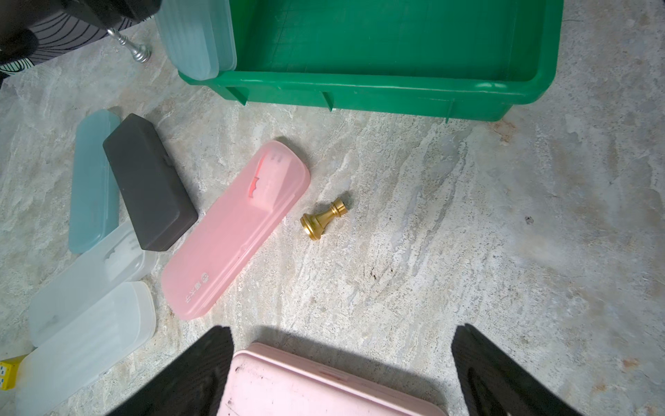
Operator: farther from camera: the spot at (602, 145) than the matte black case at (147, 180)?
Robot: no
Operator: how far is it the flat pale pink case at (324, 389) to the marbled grey table at (468, 234)
Round it.
Robot: 17 centimetres
Operator: Compare the depth of the flat pale pink case at (324, 389) and the spot at (243, 128); which is closer to the camera?
Robot: the flat pale pink case at (324, 389)
Operator: What's the distance between the matte black case at (147, 180) and the frosted pink case at (234, 231)? Round it.
Robot: 15 centimetres
